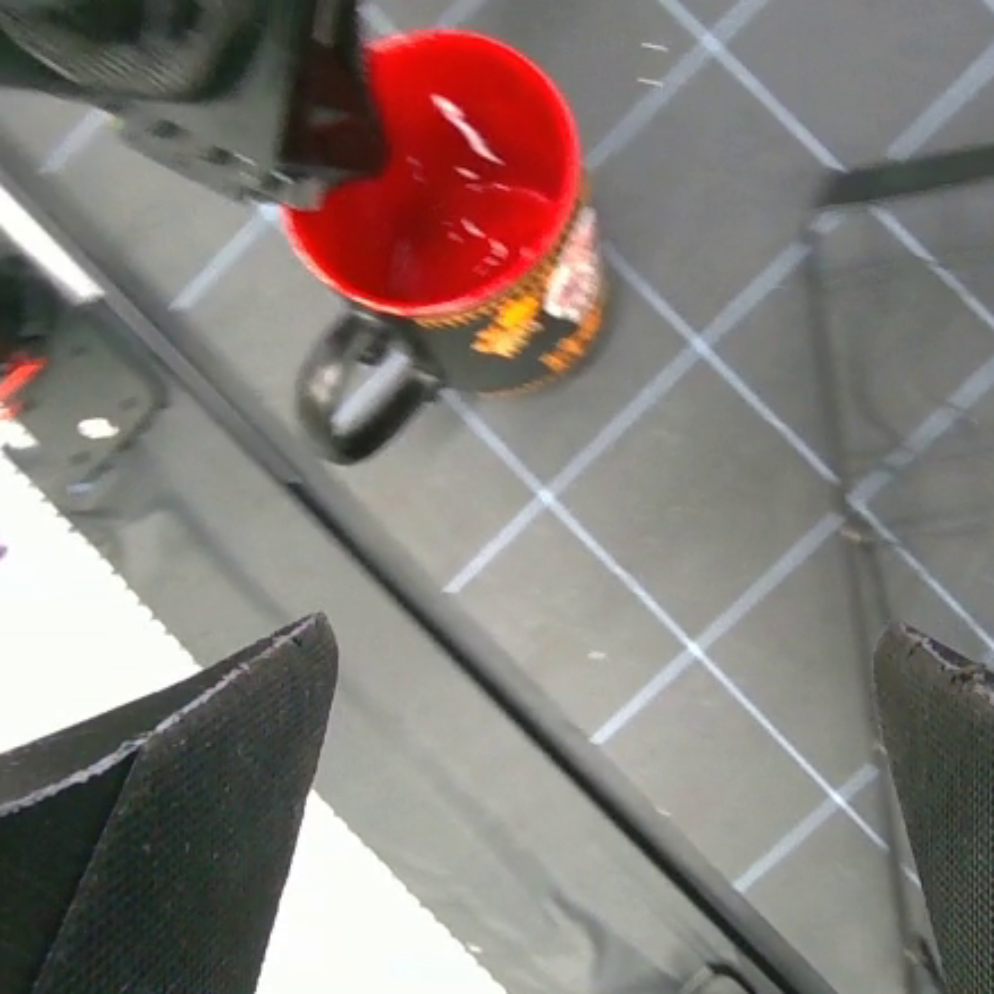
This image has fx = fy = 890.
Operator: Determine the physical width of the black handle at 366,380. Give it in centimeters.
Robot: 5.4
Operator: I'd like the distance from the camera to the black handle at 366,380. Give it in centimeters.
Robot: 33.2
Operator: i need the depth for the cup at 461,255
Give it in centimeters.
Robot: 39.3
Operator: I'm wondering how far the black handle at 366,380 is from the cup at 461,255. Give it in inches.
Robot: 3.7
